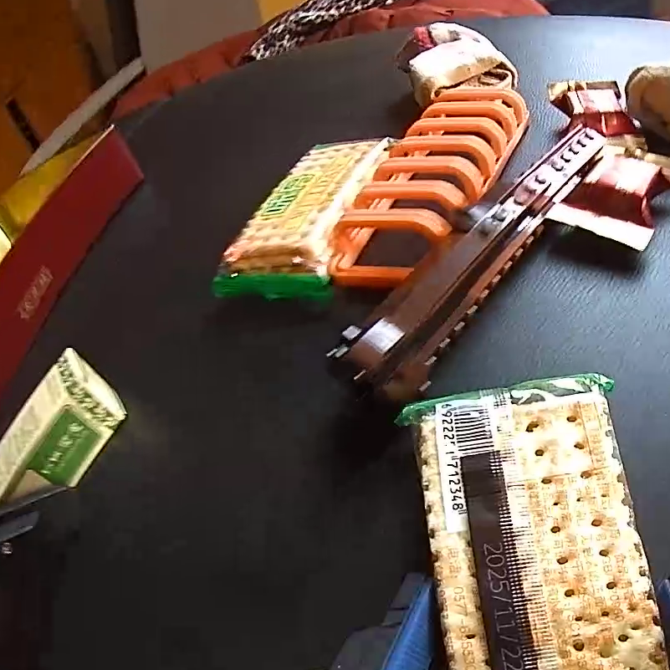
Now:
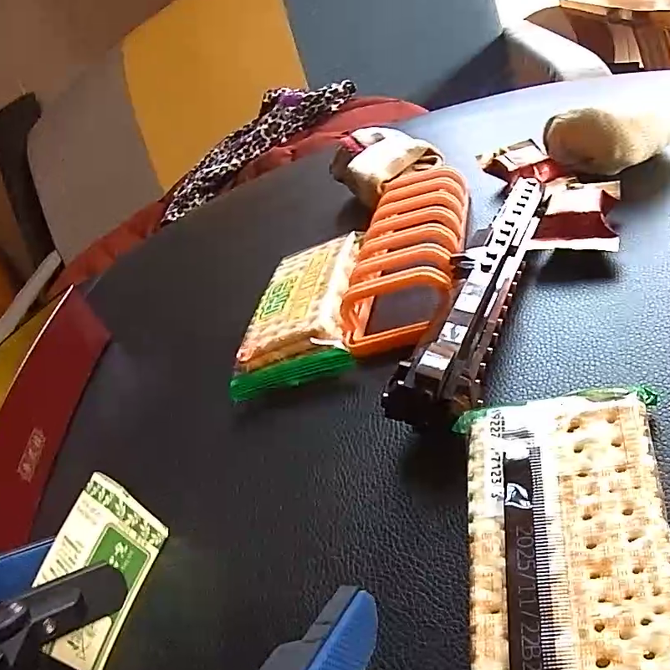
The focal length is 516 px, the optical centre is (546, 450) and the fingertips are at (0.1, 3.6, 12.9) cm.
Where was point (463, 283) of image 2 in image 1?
[454, 243]
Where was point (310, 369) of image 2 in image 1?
[288, 288]
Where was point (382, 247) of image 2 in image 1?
[400, 170]
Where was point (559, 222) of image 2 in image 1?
[594, 195]
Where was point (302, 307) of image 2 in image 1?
[301, 216]
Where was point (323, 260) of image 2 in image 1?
[344, 164]
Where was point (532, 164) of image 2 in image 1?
[601, 112]
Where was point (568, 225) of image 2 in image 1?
[603, 201]
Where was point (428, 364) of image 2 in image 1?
[374, 338]
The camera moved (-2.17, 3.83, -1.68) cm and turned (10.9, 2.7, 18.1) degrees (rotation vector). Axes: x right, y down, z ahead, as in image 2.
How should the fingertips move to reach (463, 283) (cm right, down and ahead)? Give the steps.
Same point in image 1: (454, 243)
Lens distortion: significant, but it mostly cancels in the depth
With the camera's turn undone = (454, 243) rotated by (-10.9, -2.7, -18.1) degrees = (391, 387)
Disparity in y = 387 - 283 = 104 px
Pixels from centre = 387 - 450 = -63 px
Depth = (focal length * move down - pixels from centre * move ahead) / disparity = (516 * 3.83 - (-63) * (-1.68)) / 104 = (1976.28 - 105.84) / 104 = 1870.44 / 104 = 18.0 cm
Right of the camera ≈ -3.0 cm
Down from the camera ≈ -6.1 cm
Offset = (right, down, depth) - fingertips = (-3.0, -6.1, 18.0) - (0.1, 3.6, 12.9) = (-3.1, -9.7, 5.1) cm
Would the fingertips close on that exact spot? no
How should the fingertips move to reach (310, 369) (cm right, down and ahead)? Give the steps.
Same point in image 1: (288, 288)
Lens distortion: significant, but it mostly cancels in the depth
With the camera's turn undone = (288, 288) rotated by (-10.9, -2.7, -18.1) degrees = (242, 477)
Disparity in y = 477 - 369 = 108 px
Pixels from centre = 477 - 450 = 27 px
Depth = (focal length * move down - pixels from centre * move ahead) / disparity = (516 * 3.83 - 27 * (-1.68)) / 108 = (1976.28 - (-45.36)) / 108 = 2021.64 / 108 = 18.7 cm
Right of the camera ≈ -9.3 cm
Down from the camera ≈ -3.2 cm
Offset = (right, down, depth) - fingertips = (-9.3, -3.2, 18.7) - (0.1, 3.6, 12.9) = (-9.4, -6.8, 5.8) cm
Would the fingertips close on that exact spot? no
